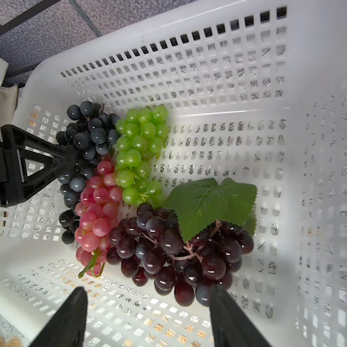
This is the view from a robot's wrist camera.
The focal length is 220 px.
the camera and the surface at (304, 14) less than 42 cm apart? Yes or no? Yes
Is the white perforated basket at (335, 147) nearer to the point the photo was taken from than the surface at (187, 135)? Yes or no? Yes
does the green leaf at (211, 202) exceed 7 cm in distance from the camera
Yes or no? Yes
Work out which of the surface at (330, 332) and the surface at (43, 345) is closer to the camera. The surface at (43, 345)
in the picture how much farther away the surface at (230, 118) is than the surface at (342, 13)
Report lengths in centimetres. 9.9 cm
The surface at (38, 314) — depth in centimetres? 16.9 cm
